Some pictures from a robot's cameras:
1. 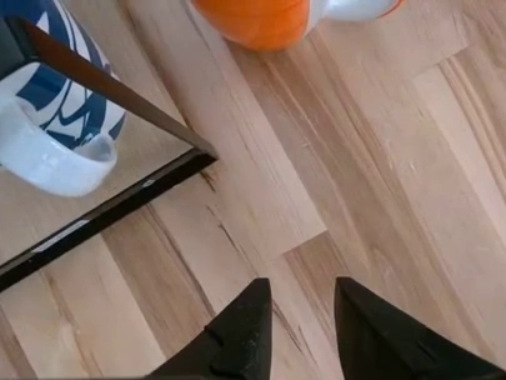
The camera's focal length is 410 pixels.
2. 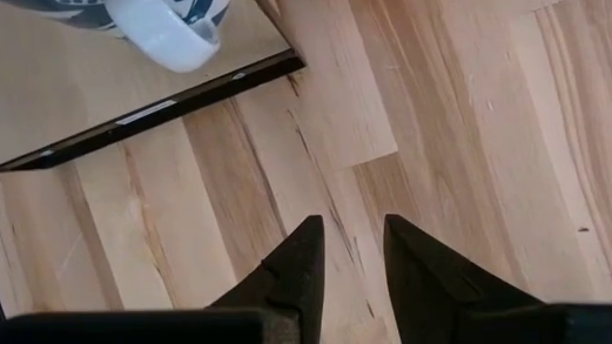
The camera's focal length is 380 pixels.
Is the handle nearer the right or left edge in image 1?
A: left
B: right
A
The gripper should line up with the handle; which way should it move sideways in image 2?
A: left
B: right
A
